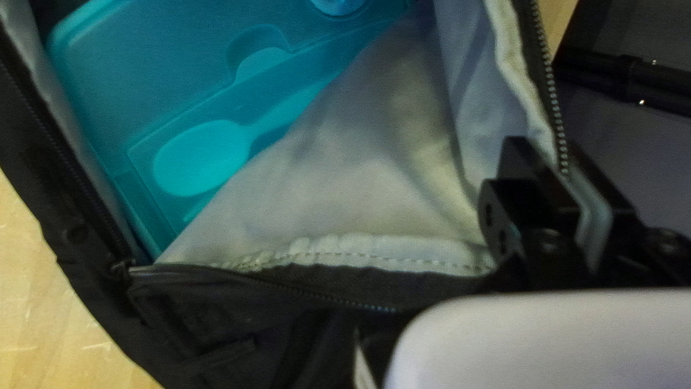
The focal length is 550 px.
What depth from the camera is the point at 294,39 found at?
28.0 centimetres

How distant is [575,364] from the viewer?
0.072 meters

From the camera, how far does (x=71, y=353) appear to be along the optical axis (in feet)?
1.339

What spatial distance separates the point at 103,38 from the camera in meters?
0.245

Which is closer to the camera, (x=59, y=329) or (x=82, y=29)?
(x=82, y=29)

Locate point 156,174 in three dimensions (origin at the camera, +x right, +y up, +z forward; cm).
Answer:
(-9.8, 1.0, 27.9)

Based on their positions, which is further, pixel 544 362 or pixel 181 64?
pixel 181 64

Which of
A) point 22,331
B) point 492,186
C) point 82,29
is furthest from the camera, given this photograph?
point 22,331

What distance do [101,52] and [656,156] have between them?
1.839 feet

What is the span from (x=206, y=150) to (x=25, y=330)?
220 millimetres

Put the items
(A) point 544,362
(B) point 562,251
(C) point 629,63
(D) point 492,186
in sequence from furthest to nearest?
(C) point 629,63 → (D) point 492,186 → (B) point 562,251 → (A) point 544,362

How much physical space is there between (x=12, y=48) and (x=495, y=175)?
19.1cm

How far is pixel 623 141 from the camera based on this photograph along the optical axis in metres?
0.621

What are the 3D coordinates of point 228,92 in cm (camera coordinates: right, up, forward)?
(-6.0, 5.3, 27.7)

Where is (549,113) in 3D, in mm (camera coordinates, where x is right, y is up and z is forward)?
(53, 21, 143)

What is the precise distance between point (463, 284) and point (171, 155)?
181 millimetres

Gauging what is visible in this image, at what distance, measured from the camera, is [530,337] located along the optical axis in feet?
0.247

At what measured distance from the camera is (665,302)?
0.267 feet

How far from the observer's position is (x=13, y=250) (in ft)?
1.181

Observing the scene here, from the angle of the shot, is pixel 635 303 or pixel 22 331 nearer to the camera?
pixel 635 303

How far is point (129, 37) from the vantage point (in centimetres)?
24.9

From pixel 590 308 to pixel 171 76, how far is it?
23.1 centimetres

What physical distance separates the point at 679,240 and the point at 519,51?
0.202 feet
